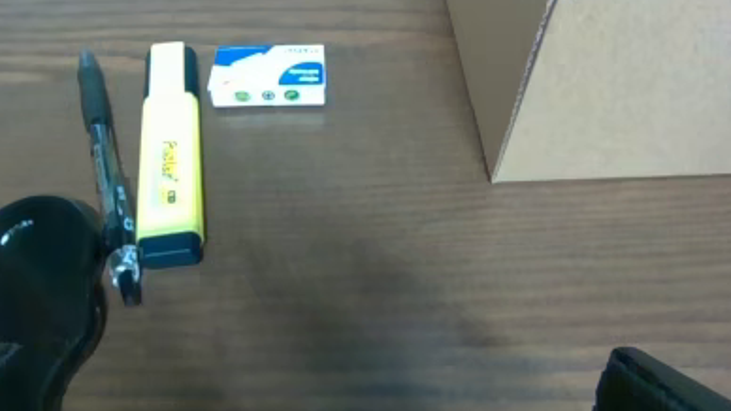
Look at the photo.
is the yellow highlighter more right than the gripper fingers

No.

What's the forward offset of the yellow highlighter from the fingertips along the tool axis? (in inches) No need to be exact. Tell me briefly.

The yellow highlighter: 6 inches.

